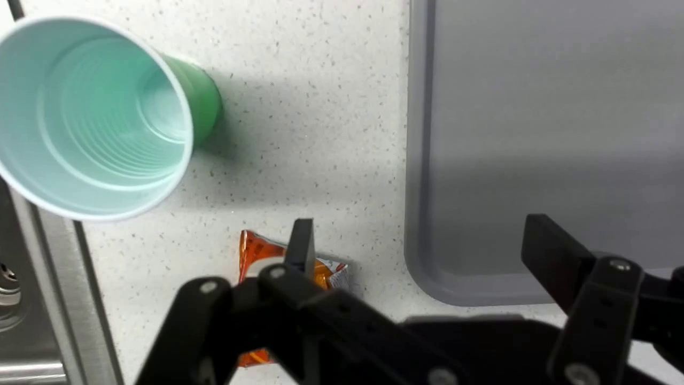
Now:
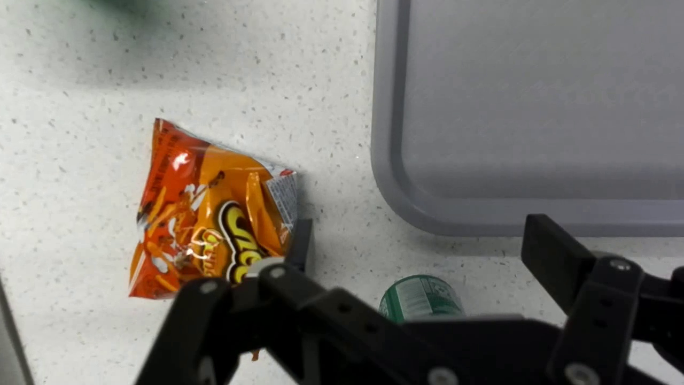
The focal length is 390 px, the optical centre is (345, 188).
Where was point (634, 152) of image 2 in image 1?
[605, 235]
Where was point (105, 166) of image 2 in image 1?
[200, 264]
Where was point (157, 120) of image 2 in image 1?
[243, 231]
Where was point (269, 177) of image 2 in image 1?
[330, 274]
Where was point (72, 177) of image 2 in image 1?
[175, 273]
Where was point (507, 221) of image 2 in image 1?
[510, 293]
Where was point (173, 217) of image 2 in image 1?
hidden
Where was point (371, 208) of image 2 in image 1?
[403, 285]
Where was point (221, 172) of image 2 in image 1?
hidden
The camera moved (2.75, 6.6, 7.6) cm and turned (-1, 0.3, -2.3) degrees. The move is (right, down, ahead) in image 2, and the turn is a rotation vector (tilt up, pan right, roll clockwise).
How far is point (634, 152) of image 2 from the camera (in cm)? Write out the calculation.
Same point in image 1: (605, 235)
Lens distortion: small
Corrected for the turn = (605, 235) rotated by (1, -0.3, 2.3) degrees = (600, 238)
Parallax in y = 238 − 152 = 86 px
Pixels from centre = 238 − 188 = 50 px
Depth = (focal length × move down − pixels from centre × move ahead) / parallax = (390 × 6.6 − 50 × 7.6) / 86 = (2574 − 380) / 86 = 2194 / 86 = 25.5 cm
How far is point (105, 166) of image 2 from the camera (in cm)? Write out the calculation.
Same point in image 1: (200, 264)
Lens distortion: small
Corrected for the turn = (200, 264) rotated by (1, -0.3, 2.3) degrees = (195, 251)
Parallax in x = 195 − 105 = 90 px
Pixels from centre = 195 − 345 = -150 px
Depth = (focal length × move right − pixels from centre × move ahead) / parallax = (390 × 2.75 − (-150) × 7.6) / 90 = (1072.5 − (-1140)) / 90 = 2212.5 / 90 = 24.6 cm
